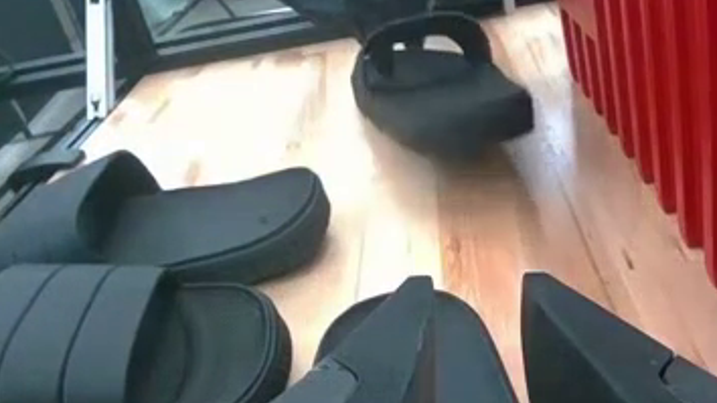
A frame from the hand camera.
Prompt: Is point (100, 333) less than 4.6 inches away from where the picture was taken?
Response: no

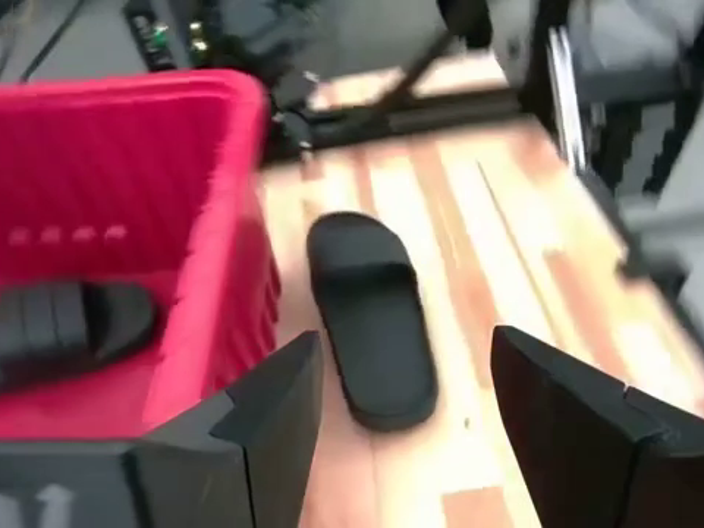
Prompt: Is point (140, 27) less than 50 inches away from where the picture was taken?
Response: no

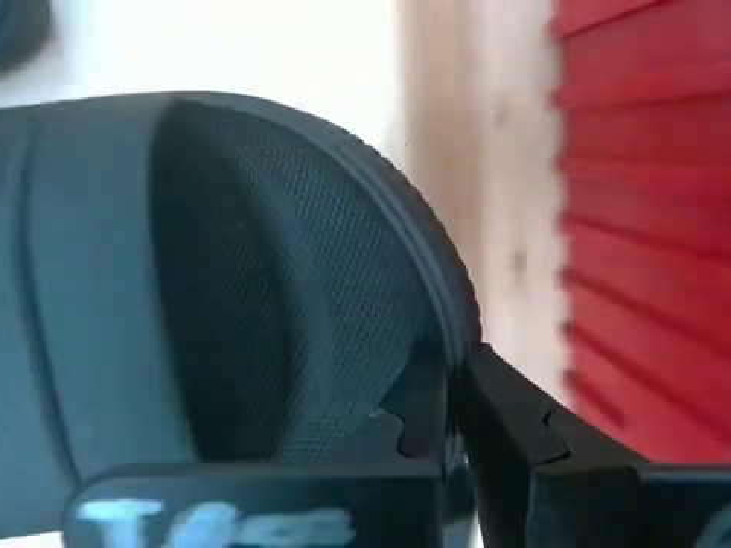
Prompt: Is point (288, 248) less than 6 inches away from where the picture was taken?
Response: yes

